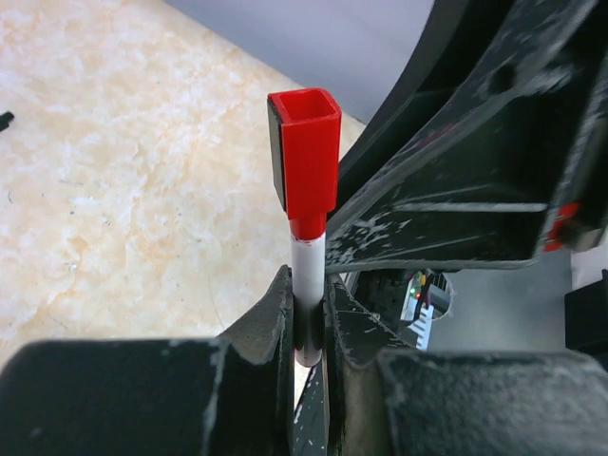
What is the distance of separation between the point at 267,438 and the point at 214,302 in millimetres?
344

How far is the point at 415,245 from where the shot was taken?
0.427ft

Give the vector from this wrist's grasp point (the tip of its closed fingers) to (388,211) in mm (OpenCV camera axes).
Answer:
(24, -25, -30)

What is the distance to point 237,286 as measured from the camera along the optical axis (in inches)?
16.48

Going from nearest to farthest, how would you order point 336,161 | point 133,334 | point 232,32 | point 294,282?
point 336,161, point 294,282, point 133,334, point 232,32

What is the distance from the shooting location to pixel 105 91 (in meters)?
0.483

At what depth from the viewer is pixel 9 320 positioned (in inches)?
12.74

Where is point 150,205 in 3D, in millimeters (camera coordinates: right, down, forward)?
(-183, -26, 427)

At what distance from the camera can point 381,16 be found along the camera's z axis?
56.9 cm

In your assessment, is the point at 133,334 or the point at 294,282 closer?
the point at 294,282

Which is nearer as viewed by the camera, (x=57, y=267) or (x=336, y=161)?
(x=336, y=161)

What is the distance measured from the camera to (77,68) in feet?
1.585

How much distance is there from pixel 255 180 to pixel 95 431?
1.576ft

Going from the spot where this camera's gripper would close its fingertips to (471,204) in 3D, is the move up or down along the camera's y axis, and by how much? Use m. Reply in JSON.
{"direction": "up", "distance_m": 0.027}

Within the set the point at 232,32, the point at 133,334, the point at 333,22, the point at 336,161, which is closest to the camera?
the point at 336,161

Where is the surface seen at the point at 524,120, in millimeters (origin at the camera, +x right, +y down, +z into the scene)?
(64, -32, 109)

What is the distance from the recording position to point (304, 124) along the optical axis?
0.065m

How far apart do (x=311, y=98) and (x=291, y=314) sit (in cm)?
5.7

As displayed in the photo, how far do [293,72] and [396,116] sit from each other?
23.10 inches

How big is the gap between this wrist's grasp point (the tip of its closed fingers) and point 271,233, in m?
0.324

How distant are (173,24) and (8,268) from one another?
17.86 inches

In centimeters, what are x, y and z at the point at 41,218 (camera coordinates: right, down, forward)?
(-27.4, -1.1, 37.6)

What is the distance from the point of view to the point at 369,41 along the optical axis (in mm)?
602

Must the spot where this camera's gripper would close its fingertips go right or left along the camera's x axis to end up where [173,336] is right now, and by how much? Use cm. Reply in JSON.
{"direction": "left", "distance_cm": 13.6}

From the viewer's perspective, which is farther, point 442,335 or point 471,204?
point 442,335

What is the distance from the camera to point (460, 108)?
104 millimetres

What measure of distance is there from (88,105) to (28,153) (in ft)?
0.322
